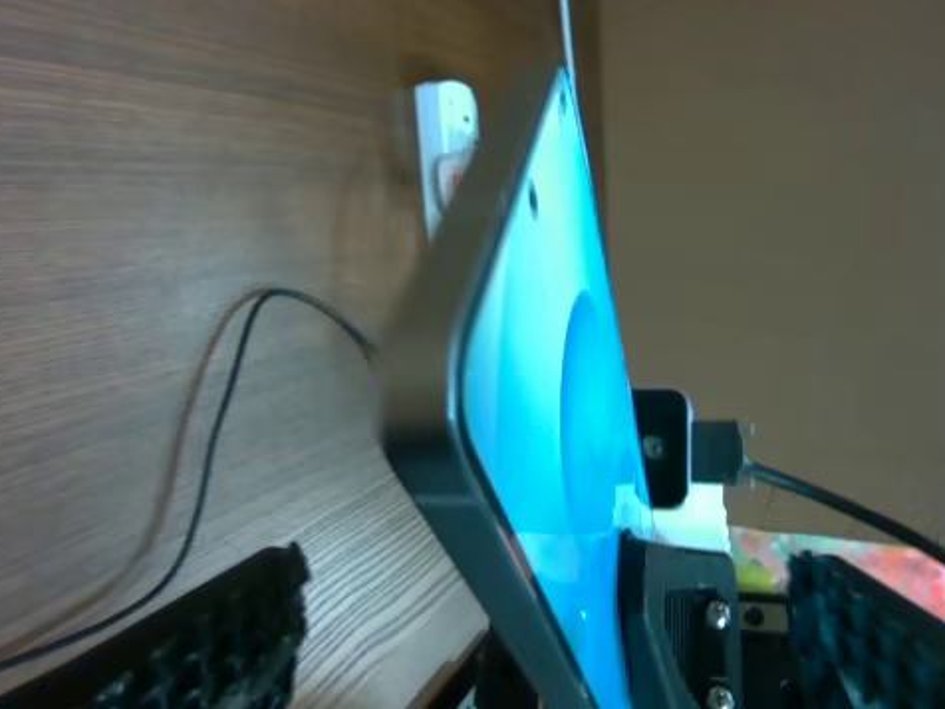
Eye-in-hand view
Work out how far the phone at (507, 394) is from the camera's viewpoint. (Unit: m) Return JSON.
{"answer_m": 0.068}
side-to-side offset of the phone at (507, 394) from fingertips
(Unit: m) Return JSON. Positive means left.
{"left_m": 0.005}
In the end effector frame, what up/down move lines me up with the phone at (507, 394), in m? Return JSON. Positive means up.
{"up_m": 0.038}
